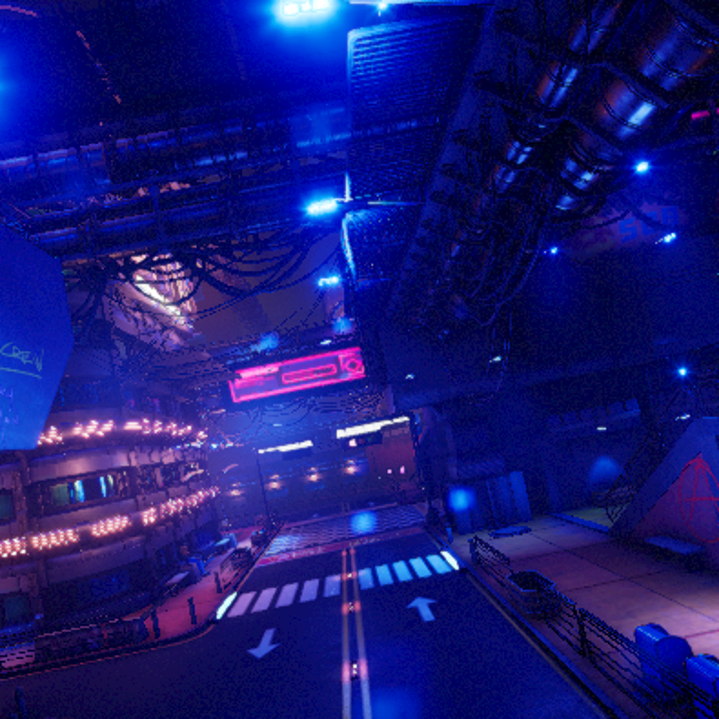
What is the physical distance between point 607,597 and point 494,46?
14.7 m

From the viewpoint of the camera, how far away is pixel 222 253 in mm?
21491

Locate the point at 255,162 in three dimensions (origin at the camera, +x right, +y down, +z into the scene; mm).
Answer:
(-3653, -6772, 21031)

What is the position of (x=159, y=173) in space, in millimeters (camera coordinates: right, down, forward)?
(-7245, -6590, 21589)

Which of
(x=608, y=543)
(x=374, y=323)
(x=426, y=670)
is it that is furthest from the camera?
(x=374, y=323)

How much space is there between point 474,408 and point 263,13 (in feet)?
69.1

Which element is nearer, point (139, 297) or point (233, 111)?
point (233, 111)

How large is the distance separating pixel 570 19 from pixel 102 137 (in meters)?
18.3

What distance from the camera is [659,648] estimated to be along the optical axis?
10575mm

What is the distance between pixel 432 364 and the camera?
31.7 metres

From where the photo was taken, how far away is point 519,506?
30.9 meters

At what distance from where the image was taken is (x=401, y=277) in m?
23.9

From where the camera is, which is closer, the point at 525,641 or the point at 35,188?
the point at 525,641

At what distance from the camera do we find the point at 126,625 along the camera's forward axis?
21785 mm

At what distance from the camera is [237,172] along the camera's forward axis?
966 inches

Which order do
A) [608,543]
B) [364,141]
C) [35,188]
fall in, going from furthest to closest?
[608,543], [35,188], [364,141]

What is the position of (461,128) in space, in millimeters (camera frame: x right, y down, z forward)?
(2180, -4903, 13065)

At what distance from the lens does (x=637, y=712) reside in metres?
10.3

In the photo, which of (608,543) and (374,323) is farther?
(374,323)

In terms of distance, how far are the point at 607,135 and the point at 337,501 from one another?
58.2 m

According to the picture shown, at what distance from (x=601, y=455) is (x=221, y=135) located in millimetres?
24621

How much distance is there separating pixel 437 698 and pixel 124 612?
19.4 metres

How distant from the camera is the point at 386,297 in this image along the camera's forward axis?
2803 centimetres
